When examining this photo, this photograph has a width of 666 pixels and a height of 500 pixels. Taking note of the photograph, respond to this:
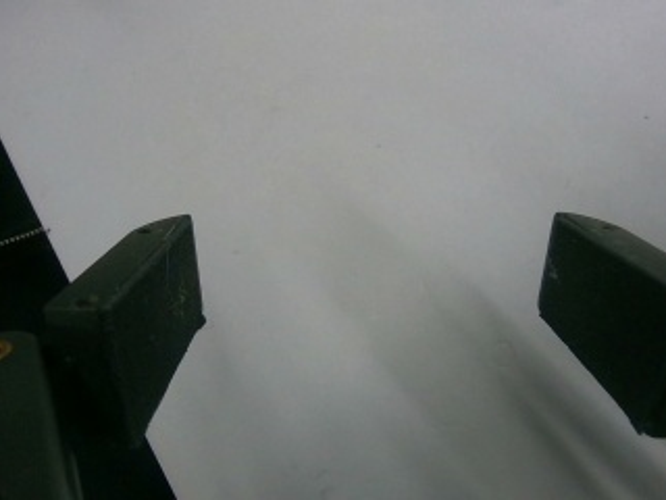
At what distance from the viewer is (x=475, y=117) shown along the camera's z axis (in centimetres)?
15.7

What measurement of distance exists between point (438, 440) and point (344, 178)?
0.294 feet

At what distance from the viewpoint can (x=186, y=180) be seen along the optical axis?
177 millimetres

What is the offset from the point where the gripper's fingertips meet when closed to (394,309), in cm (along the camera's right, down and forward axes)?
(0.8, 1.2, 2.6)

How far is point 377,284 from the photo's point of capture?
0.467 feet

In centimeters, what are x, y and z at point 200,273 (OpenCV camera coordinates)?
(-4.6, 0.8, 15.9)

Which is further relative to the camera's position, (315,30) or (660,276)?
(315,30)

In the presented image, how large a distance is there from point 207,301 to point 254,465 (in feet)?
0.181

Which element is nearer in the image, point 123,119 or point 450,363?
point 450,363

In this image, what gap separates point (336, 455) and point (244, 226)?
0.082 metres

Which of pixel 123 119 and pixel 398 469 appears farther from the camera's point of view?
pixel 123 119

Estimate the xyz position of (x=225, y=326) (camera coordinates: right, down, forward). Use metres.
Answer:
(-0.035, 0.025, 0.149)

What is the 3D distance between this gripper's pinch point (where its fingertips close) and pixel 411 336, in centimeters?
3.1

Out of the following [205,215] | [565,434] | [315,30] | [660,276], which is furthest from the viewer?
[315,30]

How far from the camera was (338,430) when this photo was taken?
12.8 centimetres

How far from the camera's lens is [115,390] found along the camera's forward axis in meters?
0.068

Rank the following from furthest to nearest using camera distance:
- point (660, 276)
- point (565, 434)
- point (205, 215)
point (205, 215), point (565, 434), point (660, 276)

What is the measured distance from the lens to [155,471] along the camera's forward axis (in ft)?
0.452

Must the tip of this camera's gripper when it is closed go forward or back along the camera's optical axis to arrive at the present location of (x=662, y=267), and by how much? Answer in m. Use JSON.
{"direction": "back", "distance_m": 0.038}

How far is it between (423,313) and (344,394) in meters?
0.033

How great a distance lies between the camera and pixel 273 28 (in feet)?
0.651

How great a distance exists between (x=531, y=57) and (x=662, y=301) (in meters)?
0.121

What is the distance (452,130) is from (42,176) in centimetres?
17.4

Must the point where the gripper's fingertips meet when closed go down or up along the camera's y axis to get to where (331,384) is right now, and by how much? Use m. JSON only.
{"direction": "down", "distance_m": 0.033}

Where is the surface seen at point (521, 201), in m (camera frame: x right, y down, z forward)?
(0.059, -0.015, 0.141)

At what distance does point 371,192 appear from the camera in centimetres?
15.5

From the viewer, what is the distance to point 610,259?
0.265ft
